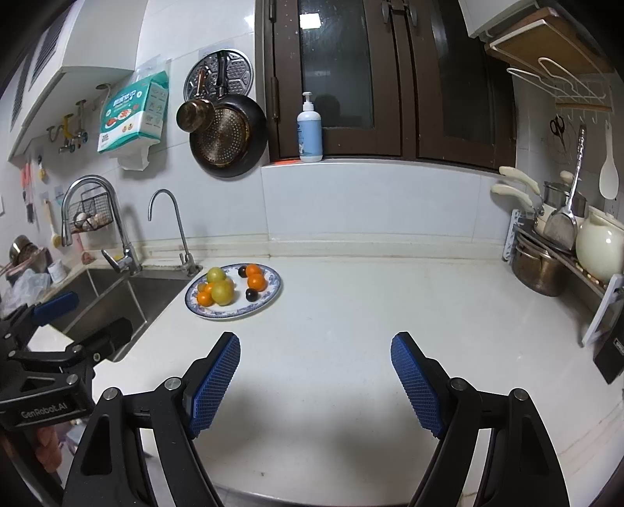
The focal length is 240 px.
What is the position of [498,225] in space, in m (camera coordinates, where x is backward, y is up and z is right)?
(-0.545, 0.125, 0.535)

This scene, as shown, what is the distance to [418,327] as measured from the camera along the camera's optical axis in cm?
38.2

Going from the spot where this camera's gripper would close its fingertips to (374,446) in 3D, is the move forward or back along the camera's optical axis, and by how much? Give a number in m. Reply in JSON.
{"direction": "forward", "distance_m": 0.081}

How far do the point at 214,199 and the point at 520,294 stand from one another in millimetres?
841

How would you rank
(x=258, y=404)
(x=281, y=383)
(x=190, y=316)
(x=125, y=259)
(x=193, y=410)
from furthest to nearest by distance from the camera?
(x=125, y=259) → (x=190, y=316) → (x=281, y=383) → (x=258, y=404) → (x=193, y=410)

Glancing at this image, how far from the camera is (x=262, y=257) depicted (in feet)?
2.174

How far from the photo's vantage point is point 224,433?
0.228m

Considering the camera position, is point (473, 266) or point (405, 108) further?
point (473, 266)

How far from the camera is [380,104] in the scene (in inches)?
19.98

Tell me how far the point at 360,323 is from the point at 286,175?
0.395 m

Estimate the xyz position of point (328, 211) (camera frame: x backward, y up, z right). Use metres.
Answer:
(-0.601, 0.144, 0.033)

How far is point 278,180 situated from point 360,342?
432mm

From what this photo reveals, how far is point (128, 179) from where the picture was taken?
0.601 metres

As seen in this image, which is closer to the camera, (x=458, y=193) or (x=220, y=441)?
(x=220, y=441)

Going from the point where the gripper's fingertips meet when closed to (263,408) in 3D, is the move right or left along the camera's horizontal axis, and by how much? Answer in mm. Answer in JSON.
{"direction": "left", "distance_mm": 68}

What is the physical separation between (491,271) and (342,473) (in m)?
0.601

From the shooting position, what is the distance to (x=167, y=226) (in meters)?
0.673

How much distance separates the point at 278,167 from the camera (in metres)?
0.558

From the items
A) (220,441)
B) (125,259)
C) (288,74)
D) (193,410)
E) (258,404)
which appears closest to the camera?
(193,410)

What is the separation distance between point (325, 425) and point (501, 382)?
264mm

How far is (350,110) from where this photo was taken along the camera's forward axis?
0.535 m

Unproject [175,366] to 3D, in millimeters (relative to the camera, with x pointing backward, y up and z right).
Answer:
(-316, -158, -224)

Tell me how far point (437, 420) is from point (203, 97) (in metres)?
0.690

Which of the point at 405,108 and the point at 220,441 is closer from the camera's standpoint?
the point at 220,441

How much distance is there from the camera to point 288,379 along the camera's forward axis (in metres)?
0.307

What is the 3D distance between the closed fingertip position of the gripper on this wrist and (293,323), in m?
0.293

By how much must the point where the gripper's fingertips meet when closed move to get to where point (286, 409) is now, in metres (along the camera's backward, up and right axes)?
(-0.134, -0.141, -0.037)
